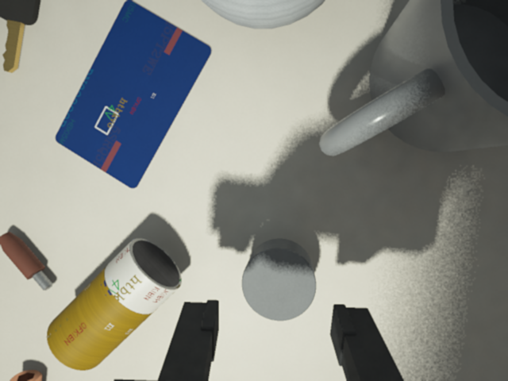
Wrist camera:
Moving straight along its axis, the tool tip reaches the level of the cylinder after 2 cm.
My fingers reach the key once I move 14 cm to the left, 12 cm up and 8 cm forward.
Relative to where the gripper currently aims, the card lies 7 cm to the left and 8 cm up.
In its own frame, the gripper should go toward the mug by 5 cm to the right and 9 cm up.
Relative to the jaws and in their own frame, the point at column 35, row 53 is 13 cm to the left, 11 cm up and 8 cm forward.
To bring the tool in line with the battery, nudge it left.
